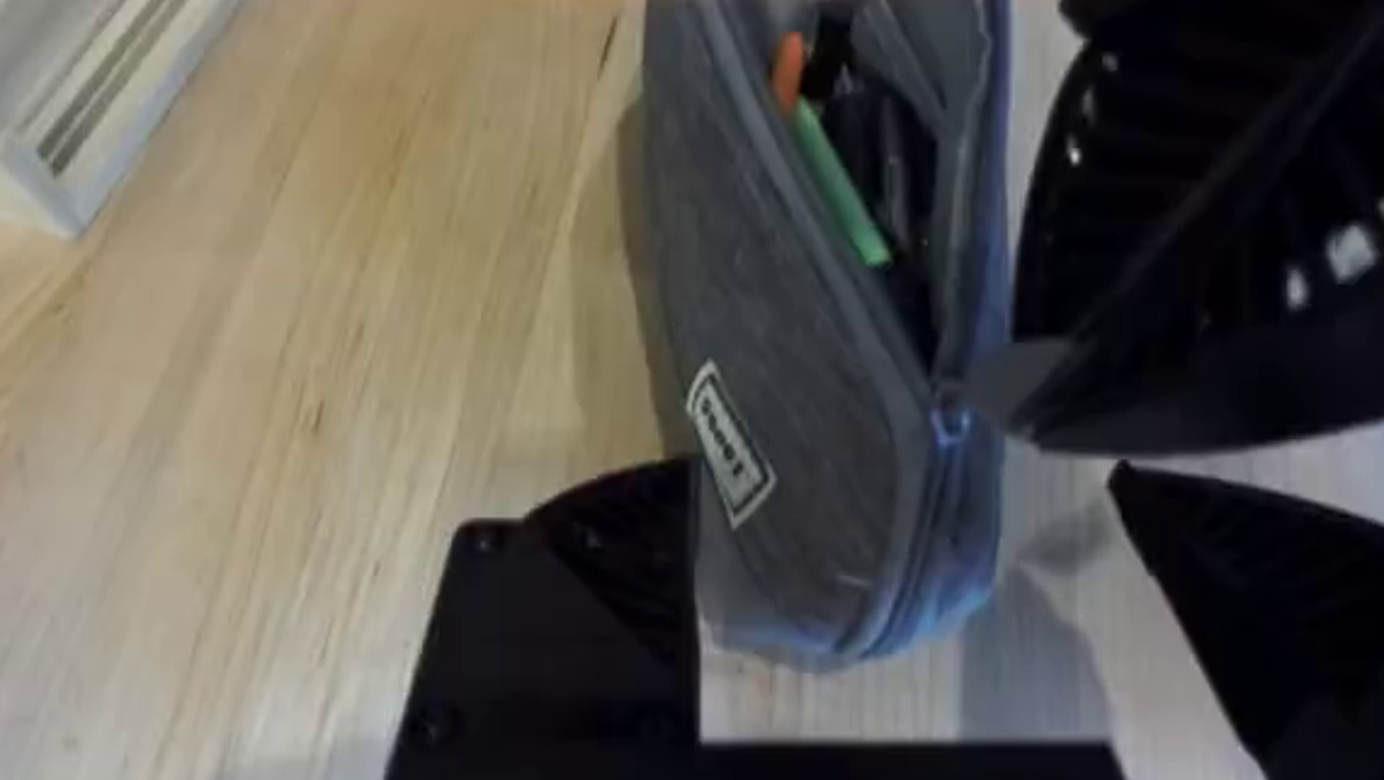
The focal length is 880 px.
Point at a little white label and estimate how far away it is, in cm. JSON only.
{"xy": [739, 465], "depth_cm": 21.5}
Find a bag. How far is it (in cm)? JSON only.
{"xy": [851, 450], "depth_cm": 20.7}
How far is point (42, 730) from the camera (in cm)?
22.8
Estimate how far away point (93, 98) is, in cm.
28.2
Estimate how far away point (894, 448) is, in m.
0.20
